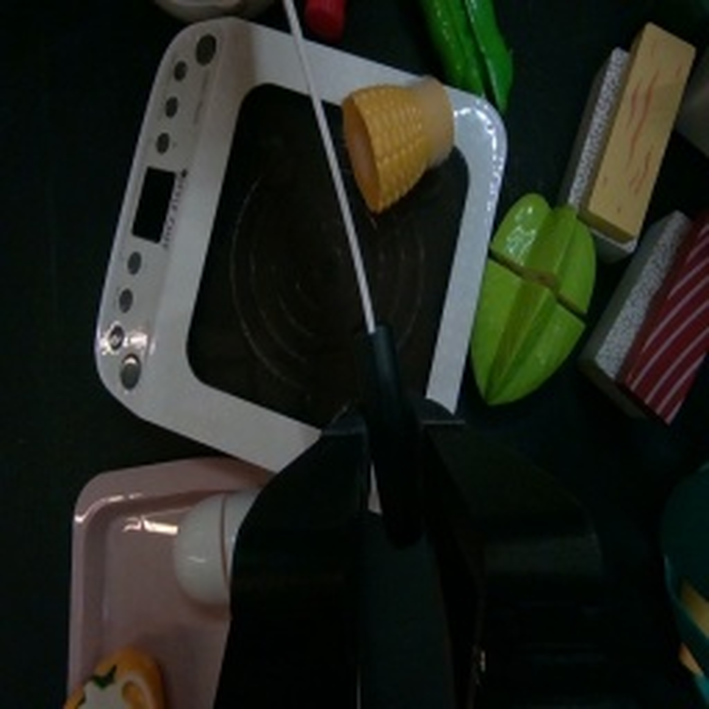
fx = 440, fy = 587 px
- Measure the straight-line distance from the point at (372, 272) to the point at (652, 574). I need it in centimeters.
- 18 cm
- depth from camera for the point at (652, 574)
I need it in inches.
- 8 in
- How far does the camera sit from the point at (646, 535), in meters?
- 0.21 m
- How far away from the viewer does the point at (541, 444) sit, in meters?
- 0.21 m
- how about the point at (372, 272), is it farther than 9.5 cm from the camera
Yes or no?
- yes
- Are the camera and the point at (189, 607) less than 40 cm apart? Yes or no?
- yes
